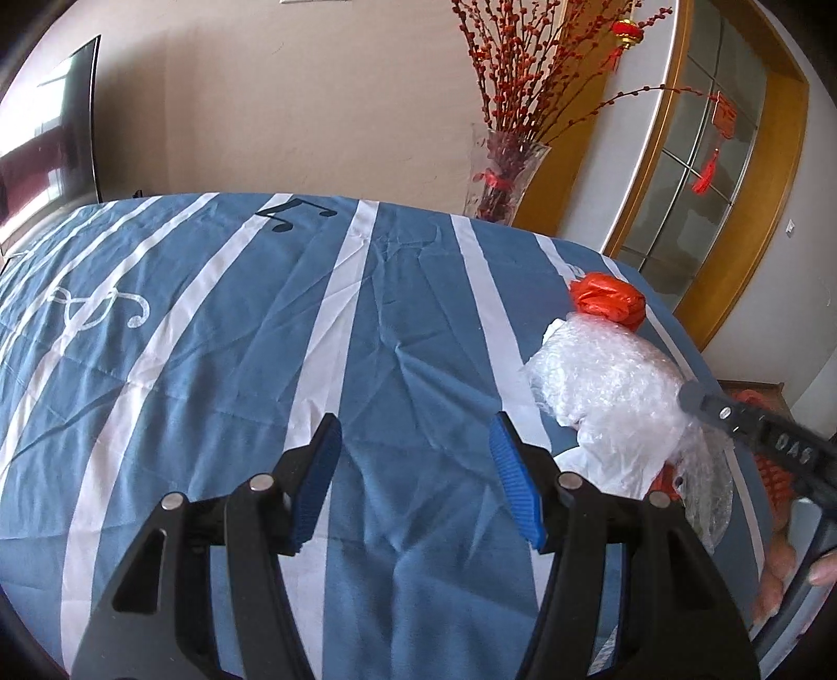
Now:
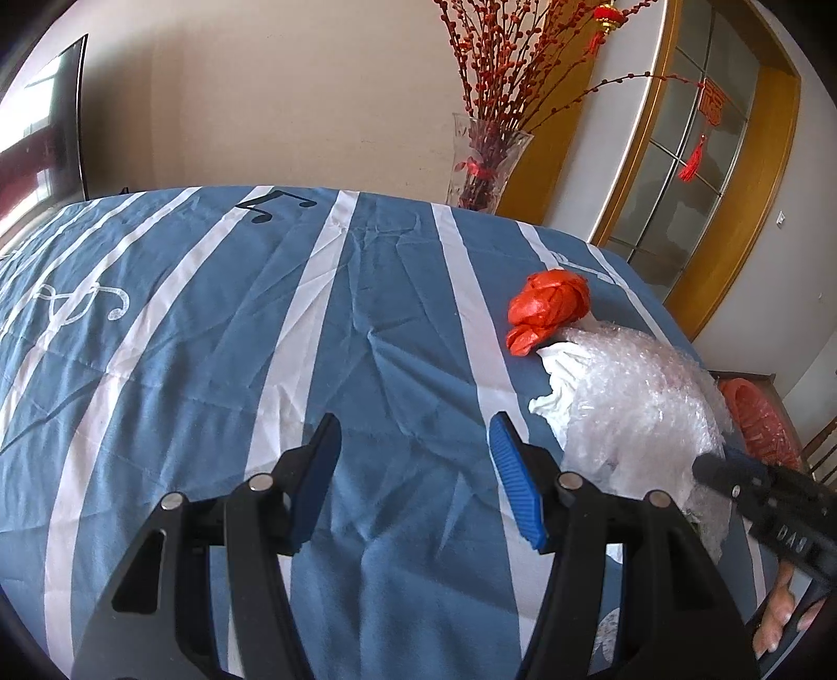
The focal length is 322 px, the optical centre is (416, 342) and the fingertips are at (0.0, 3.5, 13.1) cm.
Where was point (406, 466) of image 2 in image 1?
[436, 479]
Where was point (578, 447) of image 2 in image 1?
[596, 457]
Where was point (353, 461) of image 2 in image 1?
[383, 472]
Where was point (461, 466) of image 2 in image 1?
[488, 478]
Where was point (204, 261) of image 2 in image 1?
[226, 270]
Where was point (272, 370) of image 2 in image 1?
[301, 383]
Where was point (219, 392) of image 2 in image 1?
[247, 405]
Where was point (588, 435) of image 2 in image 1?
[604, 444]
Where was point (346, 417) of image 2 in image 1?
[375, 431]
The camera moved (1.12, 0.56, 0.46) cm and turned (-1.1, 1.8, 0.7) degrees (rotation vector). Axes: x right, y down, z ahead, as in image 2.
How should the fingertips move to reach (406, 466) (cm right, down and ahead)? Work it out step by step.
Same point in image 1: (436, 479)
Lens distortion: too large to triangulate
Depth ≈ 15.8 cm
Right of the camera ≈ -0.5 cm
Down from the camera ≈ 6.4 cm
From the fingertips = (right, down, depth) − fingertips = (-0.5, 6.4, 15.8) − (0.0, 3.5, 13.1) = (-0.5, 2.9, 2.7) cm
If I closed now, would that point be between the fingertips? no
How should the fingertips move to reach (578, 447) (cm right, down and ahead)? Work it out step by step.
Same point in image 1: (596, 457)
Lens distortion: too large to triangulate
Depth ≈ 15.6 cm
Right of the camera ≈ 9.0 cm
Down from the camera ≈ 5.9 cm
From the fingertips = (right, down, depth) − fingertips = (9.0, 5.9, 15.6) − (0.0, 3.5, 13.1) = (9.0, 2.4, 2.5) cm
If I closed now, would that point be between the fingertips? no
